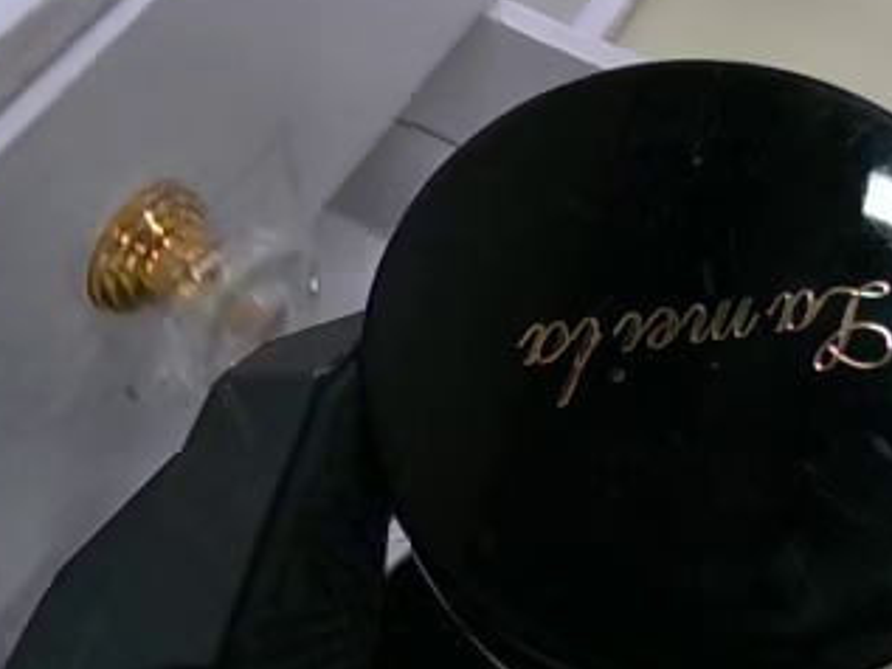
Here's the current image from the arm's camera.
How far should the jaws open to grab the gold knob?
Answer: 1.4 centimeters
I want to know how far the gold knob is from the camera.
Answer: 10.5 centimeters
